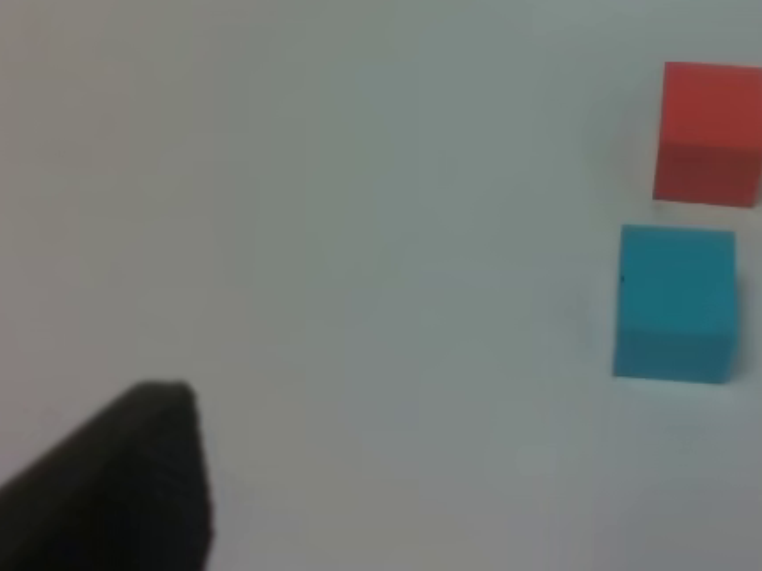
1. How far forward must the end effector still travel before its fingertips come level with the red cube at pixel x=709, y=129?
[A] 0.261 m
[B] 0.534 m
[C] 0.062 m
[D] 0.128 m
[A] 0.261 m
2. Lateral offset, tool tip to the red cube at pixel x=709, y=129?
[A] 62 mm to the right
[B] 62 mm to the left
[A] 62 mm to the right
